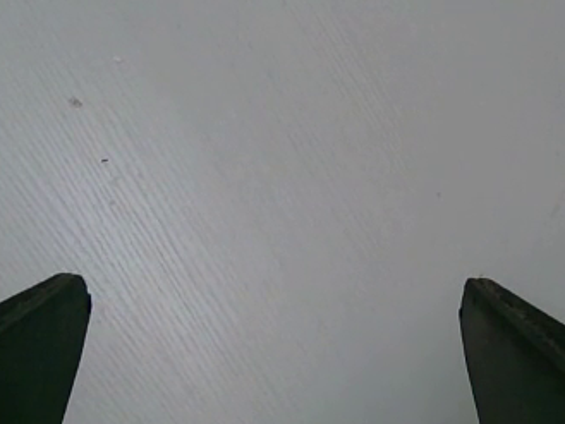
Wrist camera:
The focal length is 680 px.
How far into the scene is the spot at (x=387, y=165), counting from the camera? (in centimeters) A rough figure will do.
Approx. 39cm.

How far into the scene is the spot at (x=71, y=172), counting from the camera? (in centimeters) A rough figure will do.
Approx. 29cm.

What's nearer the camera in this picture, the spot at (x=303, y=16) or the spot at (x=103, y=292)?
The spot at (x=103, y=292).

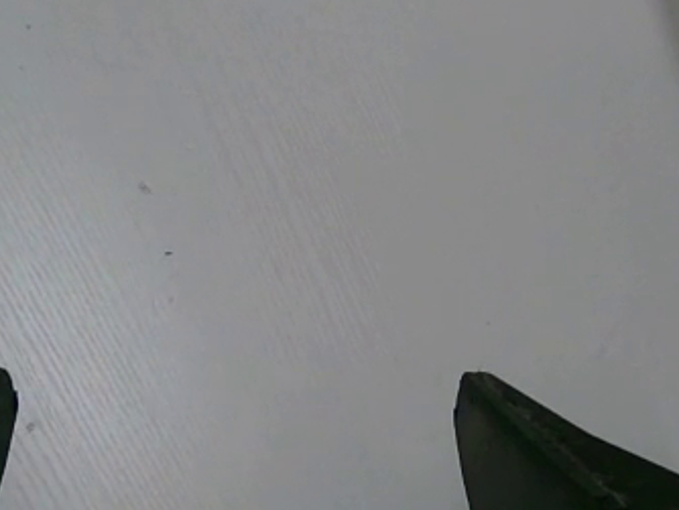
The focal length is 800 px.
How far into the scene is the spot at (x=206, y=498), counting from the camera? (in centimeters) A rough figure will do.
Approx. 32cm.

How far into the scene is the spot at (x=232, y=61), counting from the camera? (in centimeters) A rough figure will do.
Approx. 36cm.

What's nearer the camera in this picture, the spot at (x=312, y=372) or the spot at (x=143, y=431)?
The spot at (x=143, y=431).

